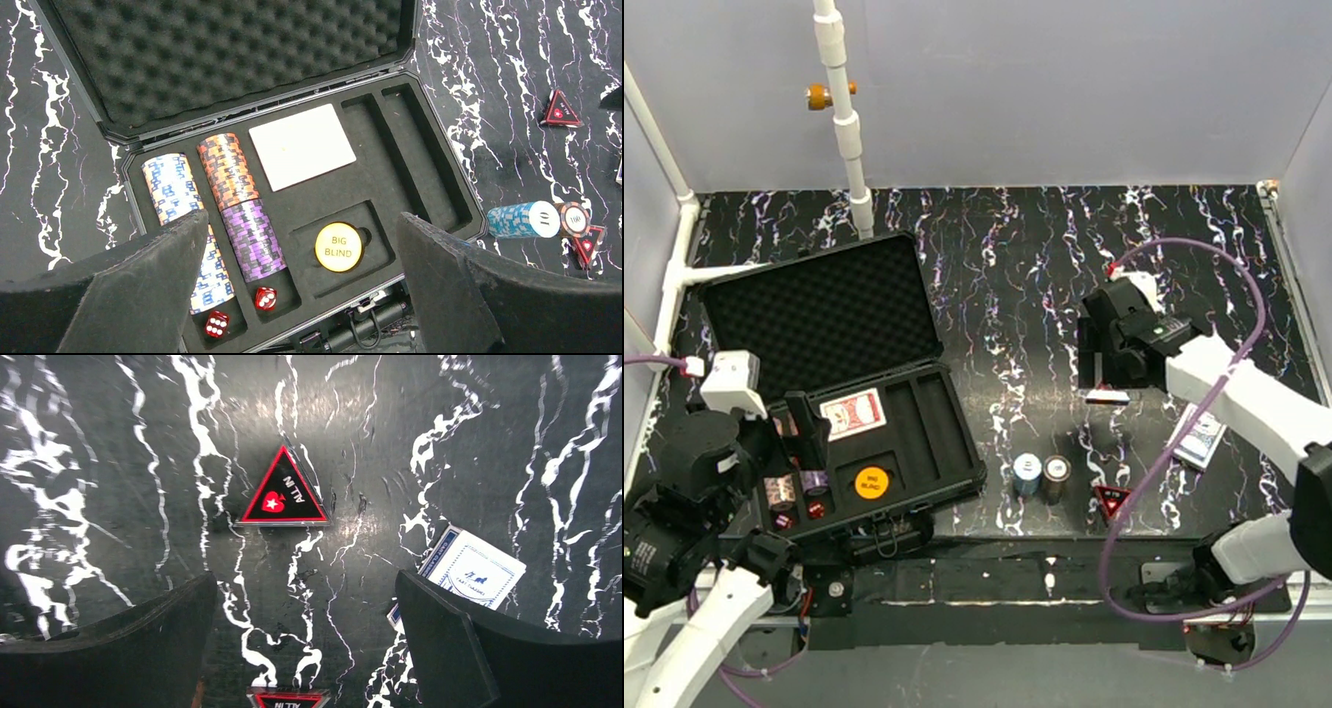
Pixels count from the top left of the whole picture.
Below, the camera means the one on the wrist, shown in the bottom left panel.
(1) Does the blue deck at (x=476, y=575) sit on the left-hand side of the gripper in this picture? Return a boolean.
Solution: False
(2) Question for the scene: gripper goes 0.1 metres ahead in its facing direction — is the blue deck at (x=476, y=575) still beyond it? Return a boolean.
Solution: False
